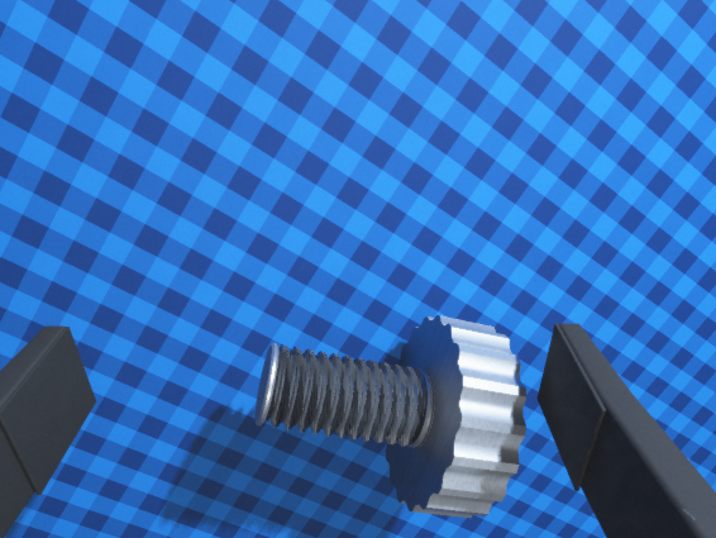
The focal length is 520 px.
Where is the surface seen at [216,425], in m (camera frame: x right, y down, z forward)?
(-0.041, 0.046, 0.150)

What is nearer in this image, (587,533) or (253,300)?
(253,300)

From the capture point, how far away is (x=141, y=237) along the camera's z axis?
129 mm

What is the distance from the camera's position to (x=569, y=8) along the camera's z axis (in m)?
0.128

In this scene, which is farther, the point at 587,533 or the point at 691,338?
the point at 587,533

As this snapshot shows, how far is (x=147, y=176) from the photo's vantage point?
0.125 m

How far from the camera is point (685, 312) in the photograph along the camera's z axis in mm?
163

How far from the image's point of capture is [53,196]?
0.123m

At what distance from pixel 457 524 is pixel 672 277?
108 millimetres

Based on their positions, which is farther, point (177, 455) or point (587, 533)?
point (587, 533)

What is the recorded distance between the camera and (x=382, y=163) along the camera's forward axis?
13.3cm

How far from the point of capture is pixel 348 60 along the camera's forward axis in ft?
0.406

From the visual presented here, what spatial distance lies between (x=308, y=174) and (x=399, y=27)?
4.1cm

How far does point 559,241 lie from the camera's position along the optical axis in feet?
0.485

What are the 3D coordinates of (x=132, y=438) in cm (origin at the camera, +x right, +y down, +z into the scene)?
(-6.4, 4.8, 14.7)

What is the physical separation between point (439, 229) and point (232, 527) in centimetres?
11.3

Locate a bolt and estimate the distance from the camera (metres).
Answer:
(420, 409), 0.122 metres

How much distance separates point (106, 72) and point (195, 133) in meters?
0.022
